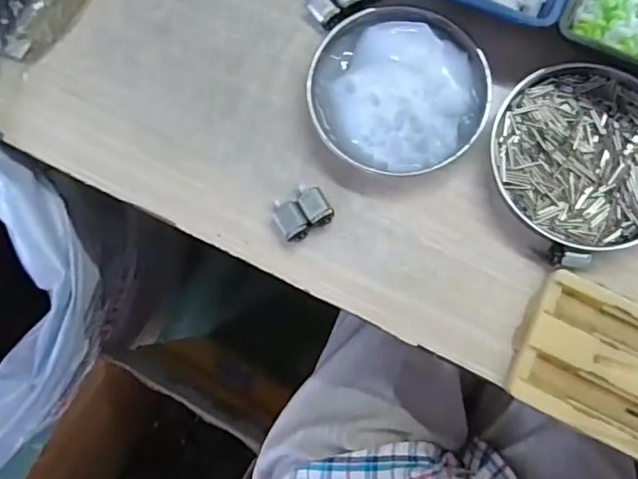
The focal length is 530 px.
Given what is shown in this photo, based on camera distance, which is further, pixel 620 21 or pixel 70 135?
pixel 70 135

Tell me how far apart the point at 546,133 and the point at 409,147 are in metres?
0.103

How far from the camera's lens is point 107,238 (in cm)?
55.0

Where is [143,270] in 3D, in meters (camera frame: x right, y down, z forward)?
(-0.218, 0.034, 0.714)

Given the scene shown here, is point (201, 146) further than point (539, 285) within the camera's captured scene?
Yes

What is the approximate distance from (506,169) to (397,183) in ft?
0.263

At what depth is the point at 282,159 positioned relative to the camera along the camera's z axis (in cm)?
39.9

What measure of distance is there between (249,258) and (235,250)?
12 millimetres

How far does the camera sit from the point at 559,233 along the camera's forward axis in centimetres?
36.0

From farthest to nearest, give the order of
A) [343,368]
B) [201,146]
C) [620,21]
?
[343,368] > [201,146] > [620,21]

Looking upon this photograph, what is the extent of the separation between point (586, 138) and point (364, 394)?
10.59 inches

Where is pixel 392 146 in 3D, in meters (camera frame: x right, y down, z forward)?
(0.054, -0.068, 0.369)

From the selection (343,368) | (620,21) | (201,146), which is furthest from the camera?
(343,368)

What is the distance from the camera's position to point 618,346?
339mm

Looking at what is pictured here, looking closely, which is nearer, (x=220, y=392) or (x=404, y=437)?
(x=404, y=437)

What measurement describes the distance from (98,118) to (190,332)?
2.393 feet

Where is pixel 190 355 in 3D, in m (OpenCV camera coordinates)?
(-0.185, 0.166, 0.841)

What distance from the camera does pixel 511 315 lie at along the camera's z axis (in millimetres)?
370

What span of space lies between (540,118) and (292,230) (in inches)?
7.85

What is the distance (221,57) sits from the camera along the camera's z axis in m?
0.415

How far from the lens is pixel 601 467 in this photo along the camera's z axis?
41.4 centimetres

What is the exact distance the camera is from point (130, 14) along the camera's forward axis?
0.427 m

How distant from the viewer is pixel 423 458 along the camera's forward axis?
0.451m
